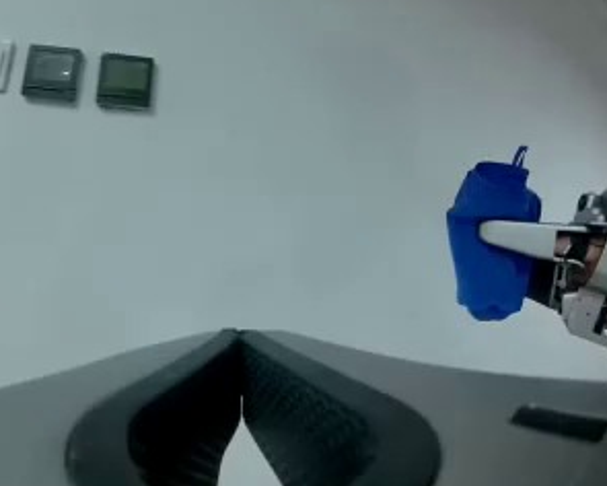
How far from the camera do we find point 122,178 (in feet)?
1.335

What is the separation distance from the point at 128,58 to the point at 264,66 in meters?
0.234

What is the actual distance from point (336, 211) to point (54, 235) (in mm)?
477

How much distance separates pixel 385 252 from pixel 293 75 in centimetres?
38.6

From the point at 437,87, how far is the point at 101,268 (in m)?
0.786

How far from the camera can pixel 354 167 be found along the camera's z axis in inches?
23.06

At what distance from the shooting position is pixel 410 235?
665mm

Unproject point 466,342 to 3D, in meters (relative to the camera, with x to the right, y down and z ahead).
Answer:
(0.423, 0.265, 0.806)

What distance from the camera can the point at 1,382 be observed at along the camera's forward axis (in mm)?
356

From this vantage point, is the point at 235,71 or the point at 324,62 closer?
the point at 235,71

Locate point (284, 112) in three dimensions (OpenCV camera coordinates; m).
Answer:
(-0.026, -0.226, 0.510)

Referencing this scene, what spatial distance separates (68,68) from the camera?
332 mm

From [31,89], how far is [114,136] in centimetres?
15.6

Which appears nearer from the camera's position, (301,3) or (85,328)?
(85,328)

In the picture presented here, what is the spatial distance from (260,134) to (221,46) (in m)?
0.170

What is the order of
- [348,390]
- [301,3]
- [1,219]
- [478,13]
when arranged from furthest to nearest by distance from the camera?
[478,13] → [301,3] → [1,219] → [348,390]

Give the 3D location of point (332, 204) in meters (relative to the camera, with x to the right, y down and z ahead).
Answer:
(0.053, -0.068, 0.572)

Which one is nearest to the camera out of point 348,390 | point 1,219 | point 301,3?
point 348,390

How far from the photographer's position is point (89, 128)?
1.220 feet

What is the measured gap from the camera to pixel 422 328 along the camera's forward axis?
28.34 inches

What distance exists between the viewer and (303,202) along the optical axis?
0.546 m

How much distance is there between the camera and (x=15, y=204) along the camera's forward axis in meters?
0.336

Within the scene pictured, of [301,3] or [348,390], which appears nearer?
[348,390]
